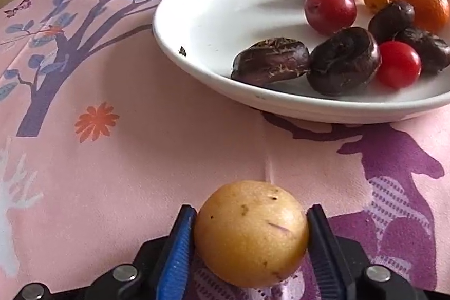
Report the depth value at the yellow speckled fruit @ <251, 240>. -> about 9.7 centimetres
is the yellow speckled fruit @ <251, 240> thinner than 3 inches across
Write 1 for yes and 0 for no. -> 1
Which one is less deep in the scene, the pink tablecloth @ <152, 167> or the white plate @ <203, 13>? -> the pink tablecloth
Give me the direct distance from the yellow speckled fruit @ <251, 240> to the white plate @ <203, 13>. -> about 20.9 centimetres
